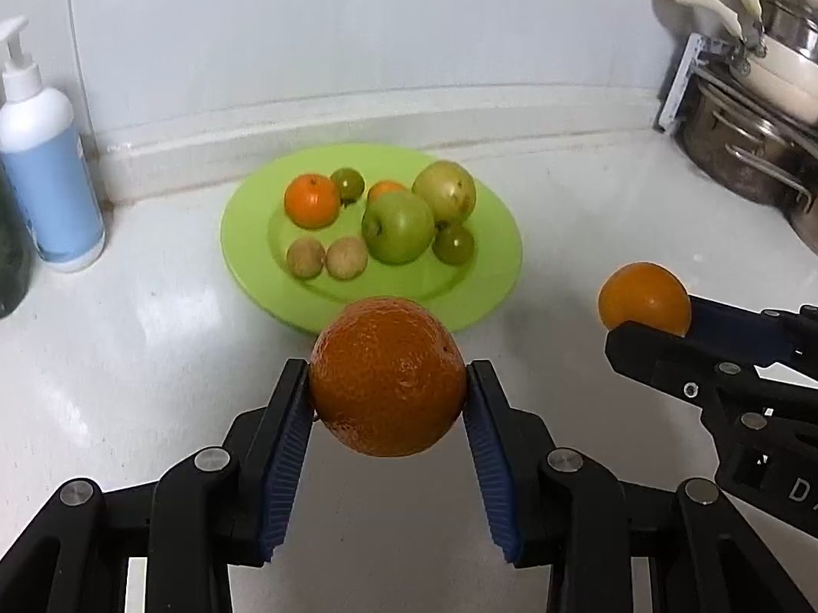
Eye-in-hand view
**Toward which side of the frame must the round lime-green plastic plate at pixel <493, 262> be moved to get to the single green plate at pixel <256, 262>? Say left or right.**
Left.

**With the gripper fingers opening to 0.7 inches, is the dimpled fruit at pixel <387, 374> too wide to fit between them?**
Yes.

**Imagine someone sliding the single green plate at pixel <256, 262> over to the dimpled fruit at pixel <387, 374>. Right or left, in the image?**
Right.

